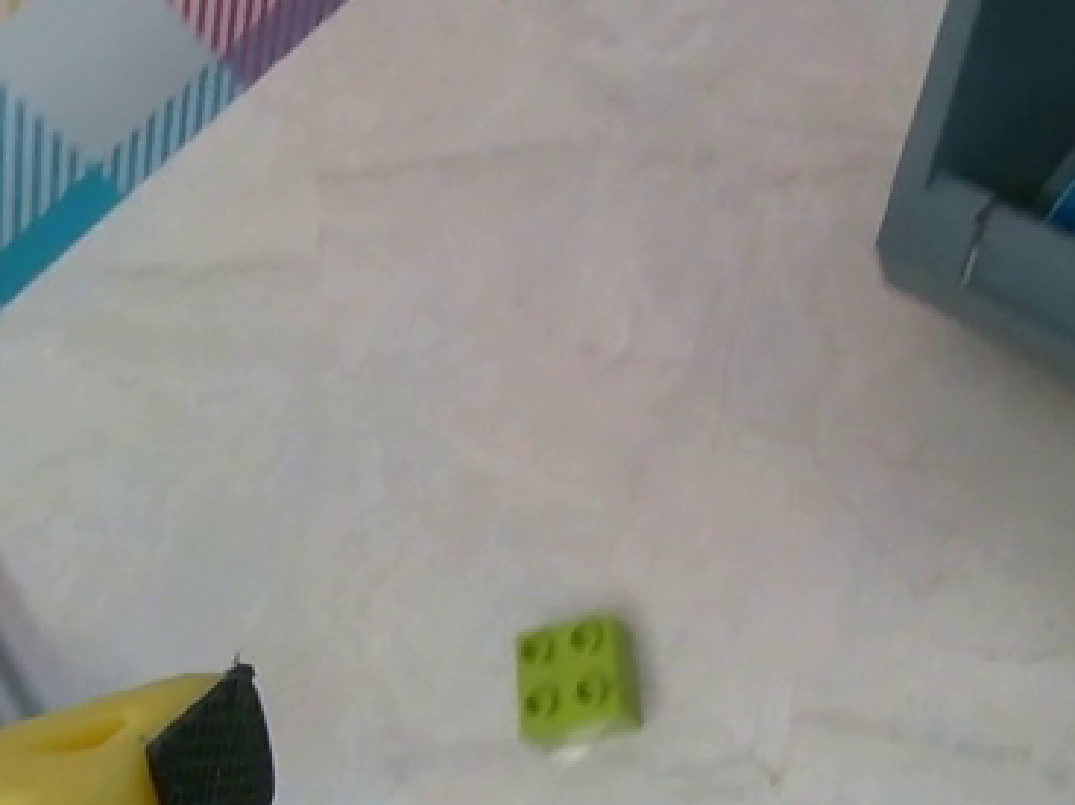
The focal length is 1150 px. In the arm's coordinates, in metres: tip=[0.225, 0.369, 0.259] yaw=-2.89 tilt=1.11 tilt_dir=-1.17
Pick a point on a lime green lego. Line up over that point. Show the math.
Lime green lego: at (578, 695)
Where the gripper would land: below the image
Offset right in the image ≈ -0.102 m
Offset up in the image ≈ 0.077 m
Image right, in the arm's axes = (cos(yaw), sin(yaw)) = (cos(-2.89), sin(-2.89)) = (-0.969, -0.249)
Image up, in the arm's axes = (-sin(yaw), cos(yaw)) = (0.249, -0.969)
Move = offset right · image right + offset up · image up = -0.102 · (-0.969, -0.249) + 0.077 · (0.249, -0.969) = (0.118, -0.049) m
New position = tip + move = (0.225, 0.369) + (0.118, -0.049) = (0.343, 0.320) m
Length of the move = √(0.118² + (-0.049)²) = 0.128 m
Already lined up (within 0.02 m)? 0.128 ≥ 0.02, so no
